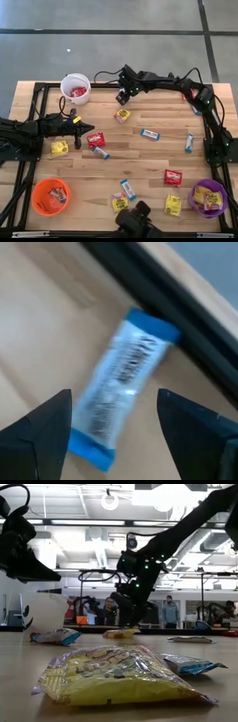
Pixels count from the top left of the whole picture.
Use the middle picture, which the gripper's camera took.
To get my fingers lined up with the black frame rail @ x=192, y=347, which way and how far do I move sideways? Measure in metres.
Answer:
right by 0.045
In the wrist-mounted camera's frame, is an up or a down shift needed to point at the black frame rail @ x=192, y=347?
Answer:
up
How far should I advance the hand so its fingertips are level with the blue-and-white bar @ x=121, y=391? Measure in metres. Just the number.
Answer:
0.009
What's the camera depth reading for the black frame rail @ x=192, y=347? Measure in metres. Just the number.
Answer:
0.126
